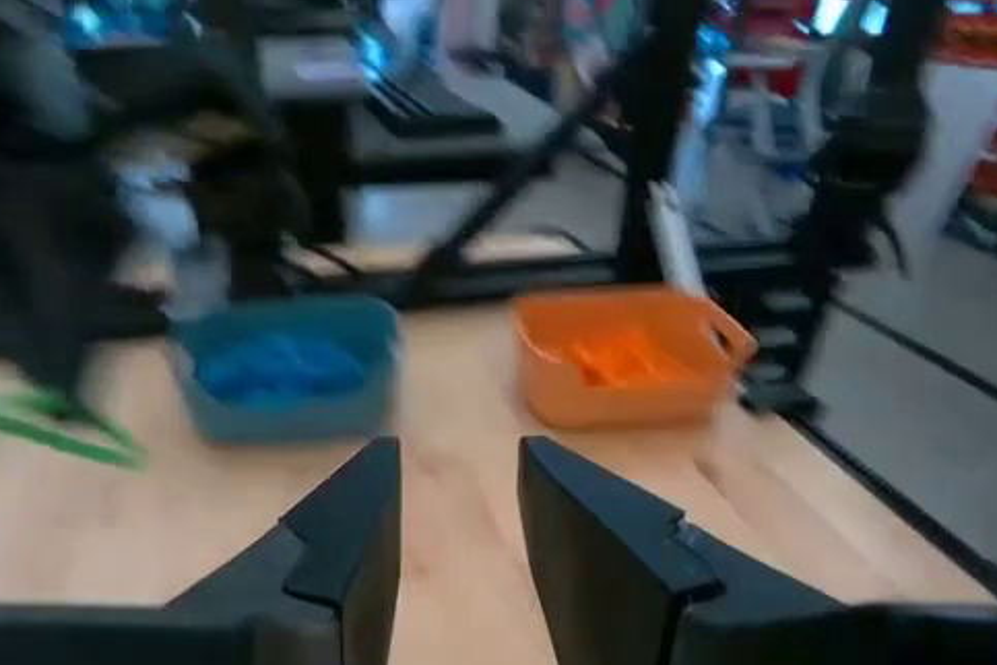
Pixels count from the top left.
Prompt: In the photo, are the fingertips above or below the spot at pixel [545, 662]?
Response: above

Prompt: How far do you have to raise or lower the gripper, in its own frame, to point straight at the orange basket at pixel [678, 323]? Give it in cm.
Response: down 8.9 cm

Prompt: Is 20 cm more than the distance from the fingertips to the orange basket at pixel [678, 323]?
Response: no

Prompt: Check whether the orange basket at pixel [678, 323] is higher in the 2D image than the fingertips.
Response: yes

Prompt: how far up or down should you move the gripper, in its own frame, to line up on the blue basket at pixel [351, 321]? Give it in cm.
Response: down 8.8 cm

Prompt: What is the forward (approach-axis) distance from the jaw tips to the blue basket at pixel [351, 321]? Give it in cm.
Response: about 39.1 cm

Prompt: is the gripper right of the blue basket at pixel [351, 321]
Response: yes

